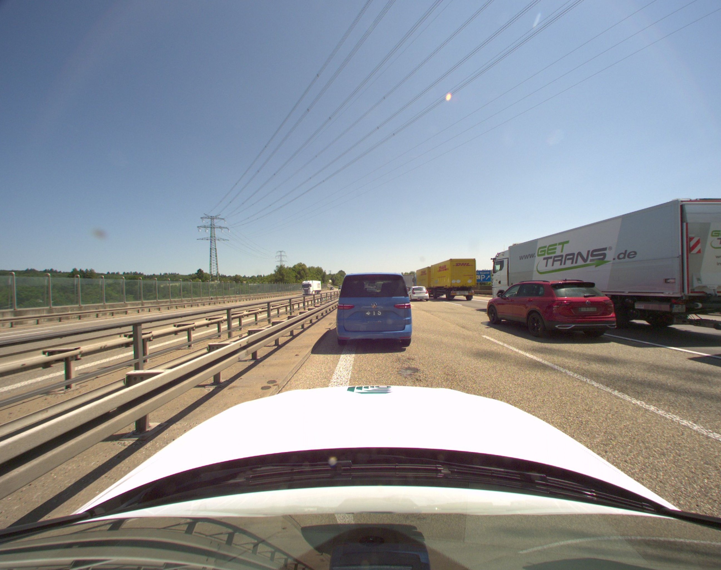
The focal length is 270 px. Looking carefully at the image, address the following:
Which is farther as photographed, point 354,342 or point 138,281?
point 138,281

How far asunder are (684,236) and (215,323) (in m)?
12.9

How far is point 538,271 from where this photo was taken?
12478 mm

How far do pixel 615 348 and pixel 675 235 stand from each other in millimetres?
3649

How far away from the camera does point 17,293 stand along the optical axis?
1824 cm

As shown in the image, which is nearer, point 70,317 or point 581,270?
point 581,270

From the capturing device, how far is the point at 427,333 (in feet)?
28.1

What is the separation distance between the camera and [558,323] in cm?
704

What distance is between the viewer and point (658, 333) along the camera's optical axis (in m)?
7.96

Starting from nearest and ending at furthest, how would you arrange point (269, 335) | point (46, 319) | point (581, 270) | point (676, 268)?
point (269, 335)
point (676, 268)
point (581, 270)
point (46, 319)

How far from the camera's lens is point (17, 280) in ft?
60.1

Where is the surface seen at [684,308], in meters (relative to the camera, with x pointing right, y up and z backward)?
(8.39, -0.64, -7.10)

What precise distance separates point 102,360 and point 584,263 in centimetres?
1500

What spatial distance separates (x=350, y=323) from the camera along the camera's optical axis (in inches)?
250

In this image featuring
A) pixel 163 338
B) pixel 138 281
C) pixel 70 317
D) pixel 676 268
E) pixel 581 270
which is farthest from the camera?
pixel 138 281

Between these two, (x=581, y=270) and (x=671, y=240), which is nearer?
(x=671, y=240)

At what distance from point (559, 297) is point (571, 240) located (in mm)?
4875

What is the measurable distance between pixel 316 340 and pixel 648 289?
373 inches

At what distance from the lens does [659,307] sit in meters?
7.52

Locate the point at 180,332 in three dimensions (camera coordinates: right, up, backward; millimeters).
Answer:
(-4728, -1234, -6873)

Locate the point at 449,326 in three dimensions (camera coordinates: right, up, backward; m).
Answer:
(3.10, -1.55, -10.00)

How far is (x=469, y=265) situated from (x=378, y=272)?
21.7 meters

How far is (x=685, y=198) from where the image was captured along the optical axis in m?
7.06
